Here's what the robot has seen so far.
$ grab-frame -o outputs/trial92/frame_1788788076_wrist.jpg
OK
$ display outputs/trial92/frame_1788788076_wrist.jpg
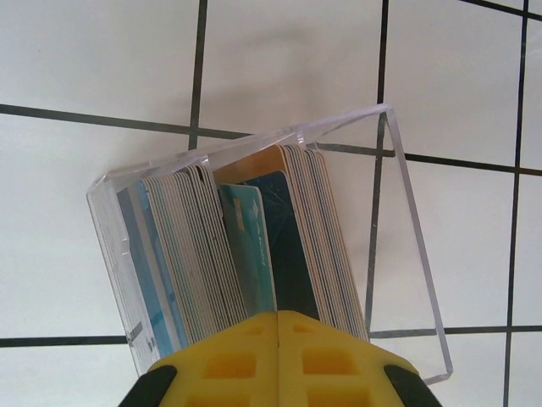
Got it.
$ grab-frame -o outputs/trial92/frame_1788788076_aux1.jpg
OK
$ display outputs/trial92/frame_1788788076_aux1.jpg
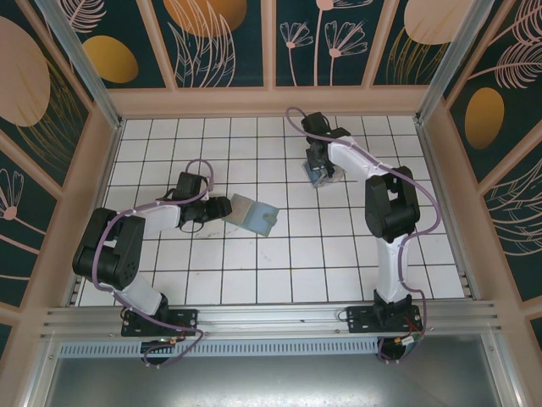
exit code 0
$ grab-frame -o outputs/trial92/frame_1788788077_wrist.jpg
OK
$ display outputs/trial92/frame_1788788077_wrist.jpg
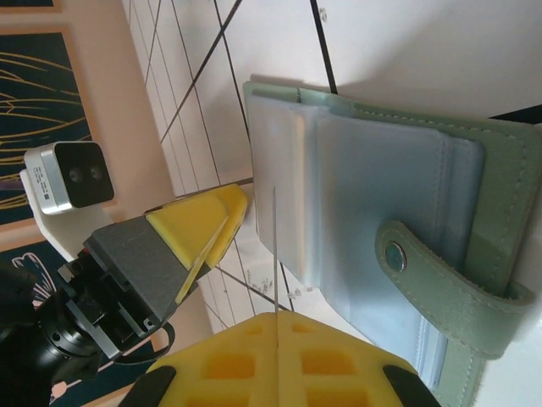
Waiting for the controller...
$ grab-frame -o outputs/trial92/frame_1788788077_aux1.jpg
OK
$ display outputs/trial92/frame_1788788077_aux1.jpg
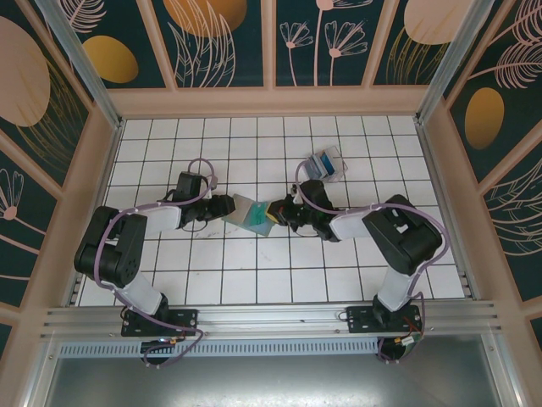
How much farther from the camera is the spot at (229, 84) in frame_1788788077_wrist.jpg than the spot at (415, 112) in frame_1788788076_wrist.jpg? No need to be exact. 42 mm
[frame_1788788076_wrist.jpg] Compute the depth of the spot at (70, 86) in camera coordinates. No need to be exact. approximately 146 mm
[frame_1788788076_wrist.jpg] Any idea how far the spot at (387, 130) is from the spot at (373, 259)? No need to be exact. approximately 72 mm
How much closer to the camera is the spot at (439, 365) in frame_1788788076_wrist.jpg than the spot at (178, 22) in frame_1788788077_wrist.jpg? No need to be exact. 110 mm
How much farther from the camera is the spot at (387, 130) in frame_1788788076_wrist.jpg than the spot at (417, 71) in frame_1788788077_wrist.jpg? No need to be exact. 87 mm
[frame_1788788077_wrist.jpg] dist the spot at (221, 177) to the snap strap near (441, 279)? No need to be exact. approximately 242 mm
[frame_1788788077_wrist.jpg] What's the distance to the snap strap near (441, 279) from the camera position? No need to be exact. approximately 93 mm
